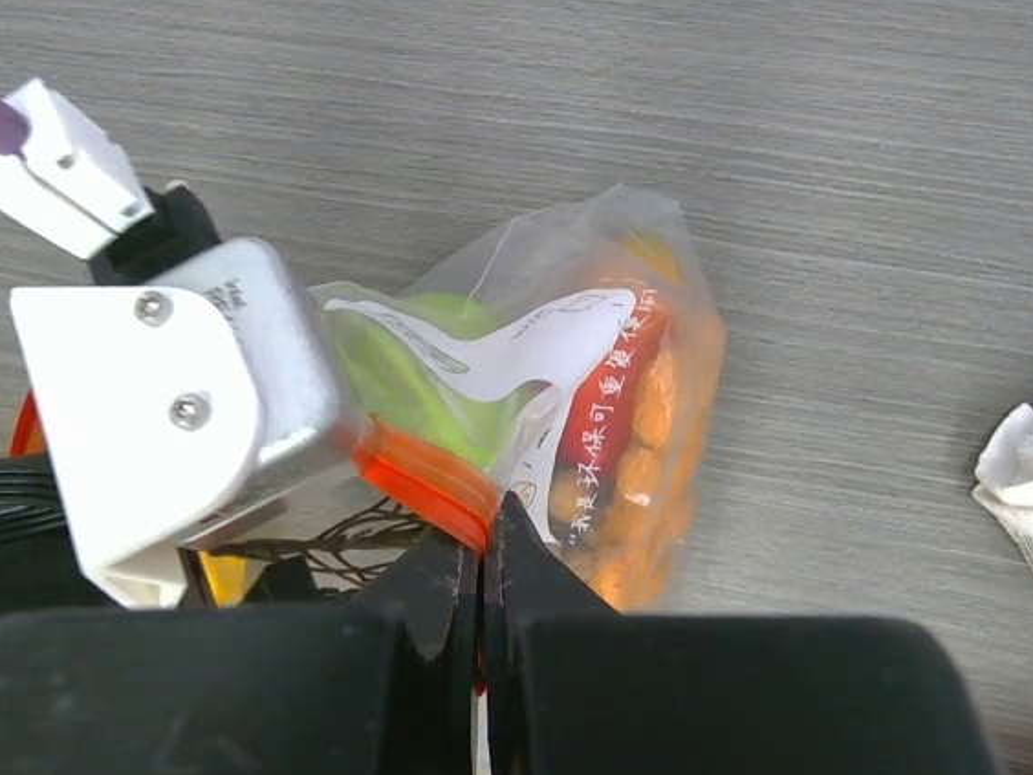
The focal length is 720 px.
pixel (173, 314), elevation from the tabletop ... 24.6 cm
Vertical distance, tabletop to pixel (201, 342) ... 24.7 cm
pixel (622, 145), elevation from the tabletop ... 0.0 cm
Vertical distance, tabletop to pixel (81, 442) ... 25.0 cm
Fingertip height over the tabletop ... 20.5 cm
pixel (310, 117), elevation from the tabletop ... 0.0 cm
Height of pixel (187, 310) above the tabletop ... 24.6 cm
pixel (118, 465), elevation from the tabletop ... 25.0 cm
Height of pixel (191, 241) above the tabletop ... 23.7 cm
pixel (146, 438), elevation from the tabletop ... 25.0 cm
